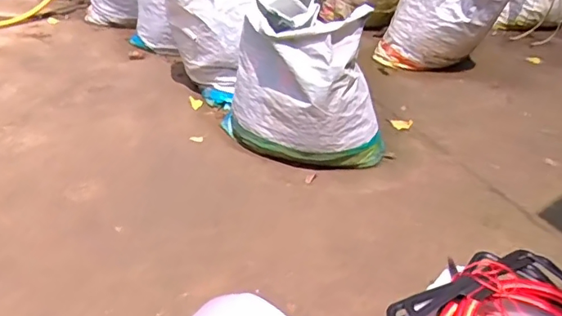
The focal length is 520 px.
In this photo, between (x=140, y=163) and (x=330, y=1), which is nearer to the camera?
(x=140, y=163)

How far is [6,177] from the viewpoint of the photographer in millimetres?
1255

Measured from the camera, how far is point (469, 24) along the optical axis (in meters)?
1.856

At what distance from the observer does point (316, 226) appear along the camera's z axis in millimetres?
1214

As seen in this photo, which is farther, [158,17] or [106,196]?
[158,17]

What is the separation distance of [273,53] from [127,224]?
0.520 metres

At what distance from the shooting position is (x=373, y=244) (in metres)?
1.183

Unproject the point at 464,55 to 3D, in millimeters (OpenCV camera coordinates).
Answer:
(709, -399, 1995)

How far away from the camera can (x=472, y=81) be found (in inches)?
77.44

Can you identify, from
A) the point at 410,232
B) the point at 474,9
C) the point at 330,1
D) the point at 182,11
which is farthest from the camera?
the point at 330,1

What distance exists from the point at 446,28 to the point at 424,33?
80 mm

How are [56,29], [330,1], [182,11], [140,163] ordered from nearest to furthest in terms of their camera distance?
[140,163] → [182,11] → [56,29] → [330,1]

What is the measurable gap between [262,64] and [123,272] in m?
0.587

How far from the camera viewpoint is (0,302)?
0.951 m

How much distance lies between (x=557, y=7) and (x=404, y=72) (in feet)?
3.225

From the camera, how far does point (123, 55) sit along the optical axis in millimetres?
1906

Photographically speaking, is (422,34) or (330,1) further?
(330,1)

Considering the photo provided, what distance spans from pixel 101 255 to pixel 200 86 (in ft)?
2.519

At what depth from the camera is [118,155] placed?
140.0 centimetres

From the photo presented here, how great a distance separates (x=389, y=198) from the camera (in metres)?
1.322

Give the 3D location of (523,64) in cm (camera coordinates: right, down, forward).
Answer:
(98.8, -37.9, 209.6)

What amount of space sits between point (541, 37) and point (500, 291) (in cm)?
179.0

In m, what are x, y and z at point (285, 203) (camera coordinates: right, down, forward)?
(0.012, 0.114, 1.289)
